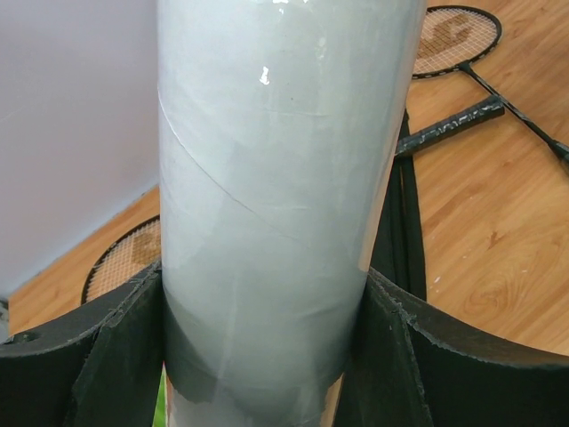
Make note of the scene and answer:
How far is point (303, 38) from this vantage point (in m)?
0.07

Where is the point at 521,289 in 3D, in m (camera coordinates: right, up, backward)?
(0.223, -0.072, -0.371)

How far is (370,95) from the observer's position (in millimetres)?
80

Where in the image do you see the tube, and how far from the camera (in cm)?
(280, 178), 8.1 cm

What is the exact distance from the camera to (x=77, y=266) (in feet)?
2.13

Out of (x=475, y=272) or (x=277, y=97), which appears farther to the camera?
(x=475, y=272)

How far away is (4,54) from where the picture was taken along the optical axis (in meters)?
0.53

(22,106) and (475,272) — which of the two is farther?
(22,106)

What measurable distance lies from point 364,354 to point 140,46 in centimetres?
65.1

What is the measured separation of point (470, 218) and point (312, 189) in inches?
16.10

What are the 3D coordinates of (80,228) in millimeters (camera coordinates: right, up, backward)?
(-385, -28, -701)

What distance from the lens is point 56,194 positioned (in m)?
0.66

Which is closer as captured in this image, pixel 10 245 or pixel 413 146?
pixel 413 146

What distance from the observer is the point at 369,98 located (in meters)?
0.08

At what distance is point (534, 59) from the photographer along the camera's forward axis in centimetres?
56.7

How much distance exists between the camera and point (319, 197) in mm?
84

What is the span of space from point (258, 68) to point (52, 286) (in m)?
0.71

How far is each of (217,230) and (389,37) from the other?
0.177ft
